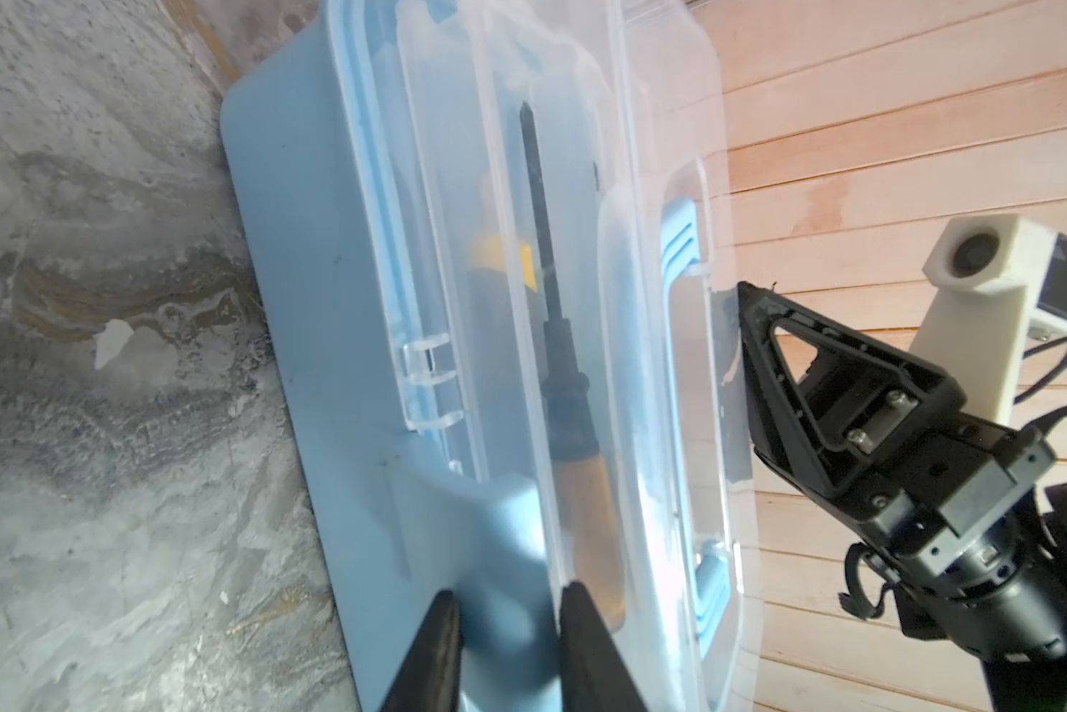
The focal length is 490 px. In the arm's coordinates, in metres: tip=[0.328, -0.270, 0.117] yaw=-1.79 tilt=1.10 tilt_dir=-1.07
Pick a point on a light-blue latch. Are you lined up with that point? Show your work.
Light-blue latch: pixel (506, 564)
Spot straight below the gripper: (505, 617)
Gap right in the image ≈ -0.008 m
Gap up in the image ≈ 0.012 m
Image right, in the arm's axes = (cos(yaw), sin(yaw)) = (cos(-1.79), sin(-1.79)) = (-0.217, -0.976)
Image up, in the arm's axes = (-sin(yaw), cos(yaw)) = (0.976, -0.217)
Move = gap right × image right + gap up × image up = -0.008 × (-0.217, -0.976) + 0.012 × (0.976, -0.217) = (0.013, 0.005) m
Target = tip + move = (0.328, -0.270) + (0.013, 0.005) = (0.341, -0.265) m
Length of the move = √(0.013² + 0.005²) = 0.014 m
Lined up (within 0.02 m)? 0.014 < 0.02, so yes
